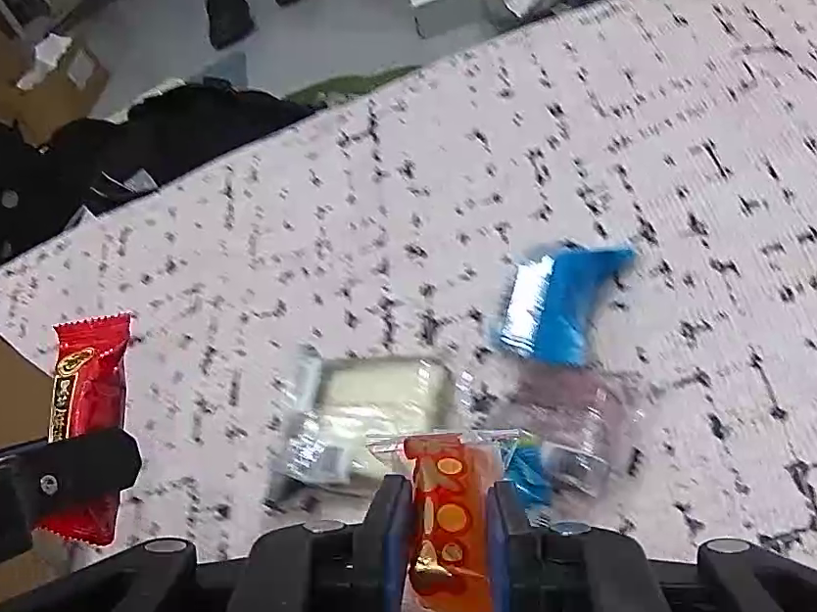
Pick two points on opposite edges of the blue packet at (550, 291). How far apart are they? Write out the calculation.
Physical size ≈ 3.1 cm
Edges: (514, 276), (593, 310)
Apparent size = √((593 − 514)² + (310 − 276)²) = 86 px
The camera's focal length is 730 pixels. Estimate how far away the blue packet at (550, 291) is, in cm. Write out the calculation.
Depth = focal length × physical size ÷ apparent size = 730 × 3.1 ÷ 86 = 26.3 cm
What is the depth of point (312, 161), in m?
0.417
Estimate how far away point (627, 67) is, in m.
0.354
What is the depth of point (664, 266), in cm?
28.2
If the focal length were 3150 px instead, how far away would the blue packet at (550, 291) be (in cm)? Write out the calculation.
Depth = focal length × physical size ÷ apparent size = 3150 × 3.1 ÷ 86 = 113.5 cm
